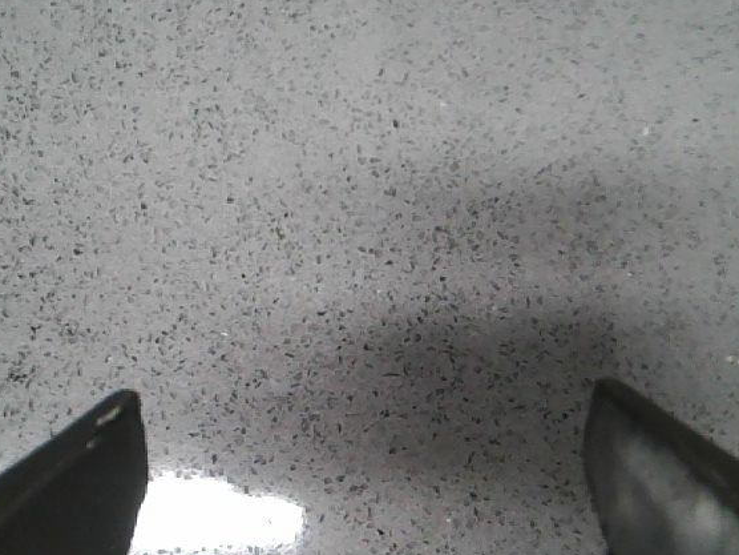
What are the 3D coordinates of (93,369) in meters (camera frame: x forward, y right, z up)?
(0.226, -0.094, -0.031)

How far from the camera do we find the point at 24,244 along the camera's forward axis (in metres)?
0.23

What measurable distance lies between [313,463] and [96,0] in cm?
18.8

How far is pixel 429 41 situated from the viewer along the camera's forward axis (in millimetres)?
249

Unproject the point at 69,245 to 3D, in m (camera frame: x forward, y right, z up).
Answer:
(0.231, -0.106, 0.011)

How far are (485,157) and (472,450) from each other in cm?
10.5

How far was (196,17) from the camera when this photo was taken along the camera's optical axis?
0.805 feet

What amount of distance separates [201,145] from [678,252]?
0.18 m

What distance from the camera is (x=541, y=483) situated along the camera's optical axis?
22.8cm

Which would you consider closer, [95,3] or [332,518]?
[332,518]

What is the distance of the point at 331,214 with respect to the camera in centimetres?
23.7

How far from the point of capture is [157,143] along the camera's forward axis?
0.780 ft

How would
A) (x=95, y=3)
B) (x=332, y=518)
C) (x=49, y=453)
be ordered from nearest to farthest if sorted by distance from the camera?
(x=49, y=453)
(x=332, y=518)
(x=95, y=3)

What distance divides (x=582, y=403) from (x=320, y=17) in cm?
17.2

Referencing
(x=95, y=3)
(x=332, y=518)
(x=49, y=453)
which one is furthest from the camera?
(x=95, y=3)

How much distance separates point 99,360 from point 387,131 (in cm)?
13.1

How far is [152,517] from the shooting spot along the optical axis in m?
0.22

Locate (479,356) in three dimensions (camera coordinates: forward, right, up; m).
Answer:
(0.233, 0.039, -0.028)

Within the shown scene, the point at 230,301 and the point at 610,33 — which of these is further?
the point at 610,33

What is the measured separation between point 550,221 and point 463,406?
7.5cm

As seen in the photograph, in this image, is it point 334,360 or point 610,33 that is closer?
point 334,360

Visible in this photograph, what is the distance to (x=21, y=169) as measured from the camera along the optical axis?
234mm

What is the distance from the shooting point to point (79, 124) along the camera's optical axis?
237 mm
